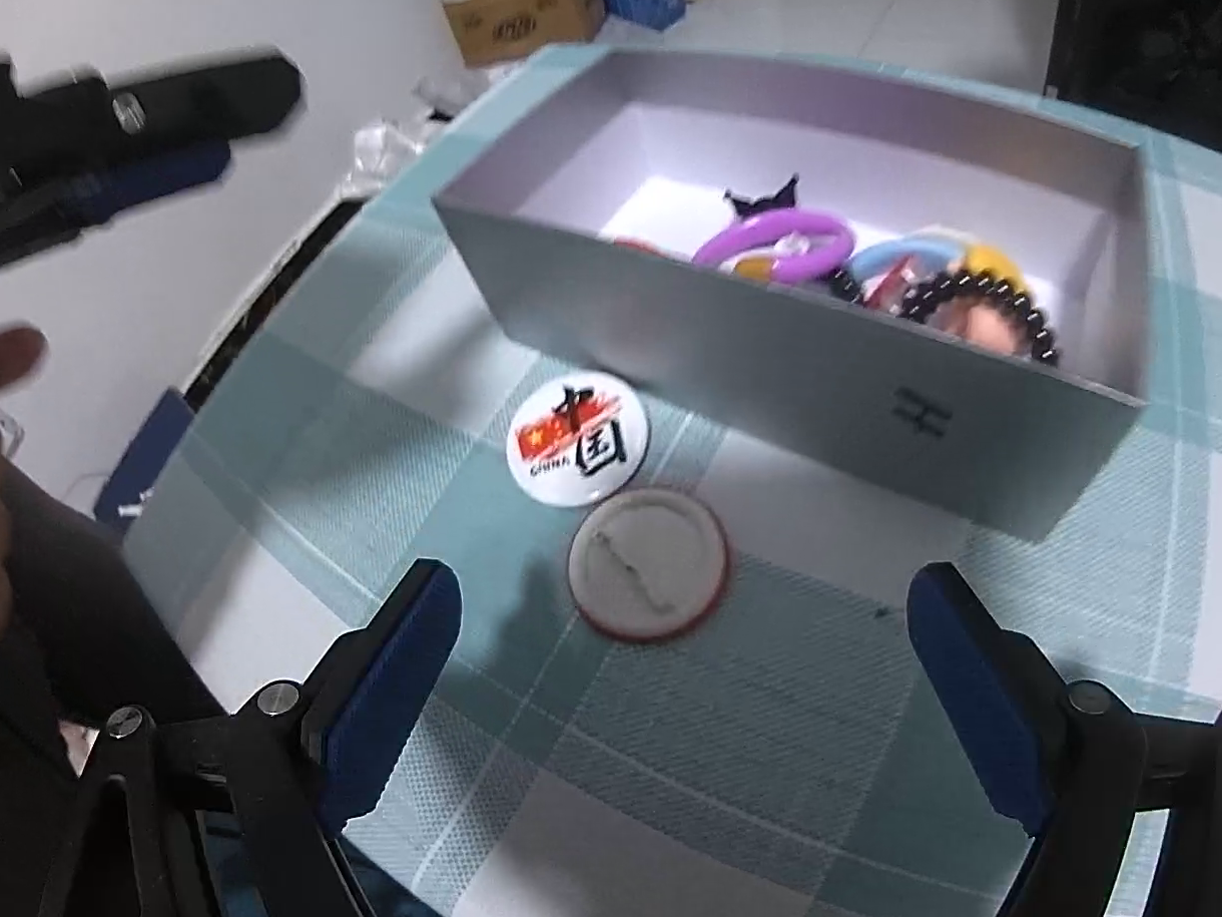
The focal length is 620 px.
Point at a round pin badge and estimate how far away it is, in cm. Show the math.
Location: (579, 435)
Endpoints: (509, 466), (644, 412)
Span in pixels = sqrt((644 - 509)^2 + (466 - 412)^2) = 145 px
Physical span: about 4.3 cm
Distance from the camera = focal length * physical span / span in pixels = 620 * 4.3 / 145 = 18.4 cm
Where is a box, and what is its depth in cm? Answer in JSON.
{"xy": [634, 141], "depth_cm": 23.0}
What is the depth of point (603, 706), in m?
0.13
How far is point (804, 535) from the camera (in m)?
0.15
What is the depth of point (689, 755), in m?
0.12
